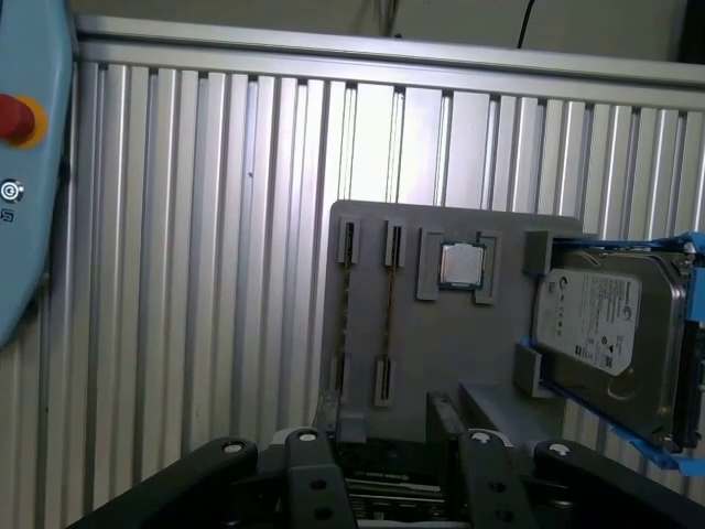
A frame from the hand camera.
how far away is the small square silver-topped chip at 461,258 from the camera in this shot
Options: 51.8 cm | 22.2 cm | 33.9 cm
33.9 cm
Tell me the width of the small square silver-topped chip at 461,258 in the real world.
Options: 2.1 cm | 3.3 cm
3.3 cm
